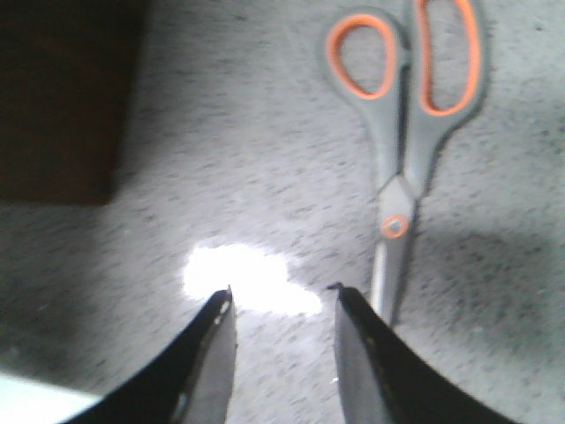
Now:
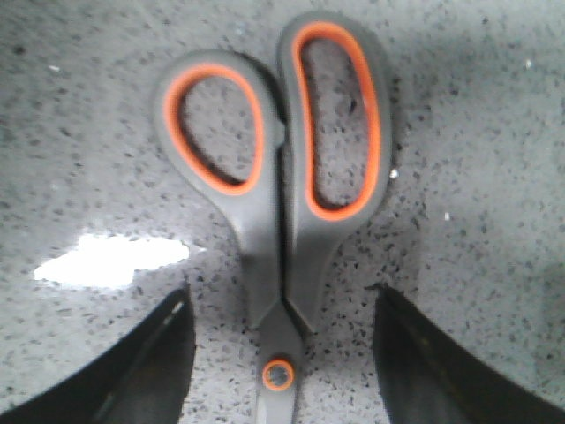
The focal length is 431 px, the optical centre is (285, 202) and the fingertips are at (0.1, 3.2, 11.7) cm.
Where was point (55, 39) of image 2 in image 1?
[261, 10]
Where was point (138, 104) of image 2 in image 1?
[310, 48]
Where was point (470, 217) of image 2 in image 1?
[551, 121]
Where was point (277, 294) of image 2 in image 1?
[395, 169]
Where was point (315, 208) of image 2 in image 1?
[427, 108]
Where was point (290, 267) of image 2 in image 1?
[406, 149]
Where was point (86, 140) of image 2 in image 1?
[275, 71]
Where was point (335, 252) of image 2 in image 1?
[440, 139]
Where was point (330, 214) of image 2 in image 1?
[437, 112]
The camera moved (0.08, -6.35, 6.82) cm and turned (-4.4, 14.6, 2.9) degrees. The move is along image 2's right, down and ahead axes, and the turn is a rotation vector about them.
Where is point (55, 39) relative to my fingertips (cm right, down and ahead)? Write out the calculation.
In image 1: (261, 10)
Lens distortion: small
Corrected for the turn = (261, 10) rotated by (4.4, -14.6, -2.9) degrees = (132, -38)
Parallax in x = 132 - 55 = 77 px
Pixels from centre = 132 - 285 = -153 px
Depth = (focal length * move right - pixels from centre * move ahead) / parallax = (431 * 0.08 - (-153) * 6.82) / 77 = (34.48 - (-1043.46)) / 77 = 1077.94 / 77 = 14.0 cm
Right of the camera = (x - centre x) * depth / focal length = (55 - 285) * 14.0 / 431 = -7.5 cm
Down from the camera = (y - centre y) * depth / focal length = (39 - 202) * 14.0 / 431 = -5.3 cm
From the fingertips = (right, down, depth) - fingertips = (-7.5, -5.3, 14.0) - (0.1, 3.2, 11.7) = (-7.6, -8.5, 2.3) cm
Between the fingers? no
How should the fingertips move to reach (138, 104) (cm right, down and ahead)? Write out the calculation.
In image 1: (310, 48)
Lens distortion: small
Corrected for the turn = (310, 48) rotated by (4.4, -14.6, -2.9) degrees = (189, 7)
Parallax in y = 7 - 104 = -97 px
Pixels from centre = 7 - 202 = -195 px
Depth = (focal length * move down - pixels from centre * move ahead) / parallax = (431 * (-6.35) - (-195) * 6.82) / (-97) = (-2736.85 - (-1329.9)) / (-97) = -1406.95 / (-97) = 14.5 cm
Right of the camera = (x - centre x) * depth / focal length = (138 - 285) * 14.5 / 431 = -4.9 cm
Down from the camera = (y - centre y) * depth / focal length = (104 - 202) * 14.5 / 431 = -3.3 cm
From the fingertips = (right, down, depth) - fingertips = (-4.9, -3.3, 14.5) - (0.1, 3.2, 11.7) = (-5.0, -6.5, 2.8) cm
Between the fingers? no
